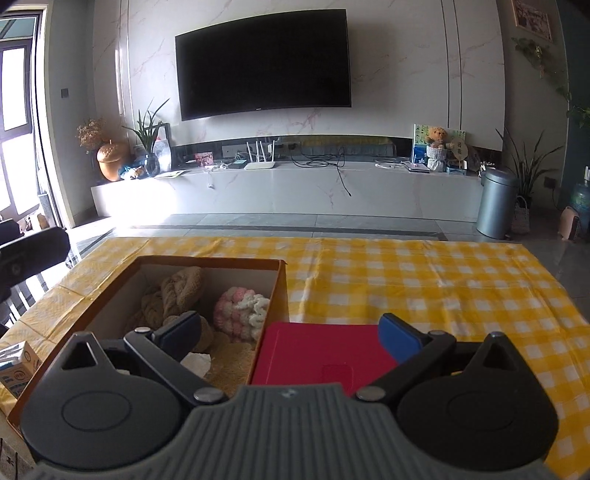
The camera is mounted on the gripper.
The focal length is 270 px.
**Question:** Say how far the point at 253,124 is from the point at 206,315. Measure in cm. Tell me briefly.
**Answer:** Best guess: 175 centimetres.

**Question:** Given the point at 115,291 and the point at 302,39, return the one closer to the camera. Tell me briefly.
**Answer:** That's the point at 115,291.

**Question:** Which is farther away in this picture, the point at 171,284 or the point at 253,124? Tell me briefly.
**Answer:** Probably the point at 253,124.

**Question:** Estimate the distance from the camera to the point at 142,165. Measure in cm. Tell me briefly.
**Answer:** It's about 198 centimetres away.

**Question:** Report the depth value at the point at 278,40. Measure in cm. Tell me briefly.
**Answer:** The camera is 139 centimetres from the point at 278,40.

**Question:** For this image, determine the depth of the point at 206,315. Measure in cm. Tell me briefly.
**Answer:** It's 37 centimetres away.

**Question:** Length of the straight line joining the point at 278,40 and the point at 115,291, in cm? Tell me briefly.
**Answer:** 175 centimetres

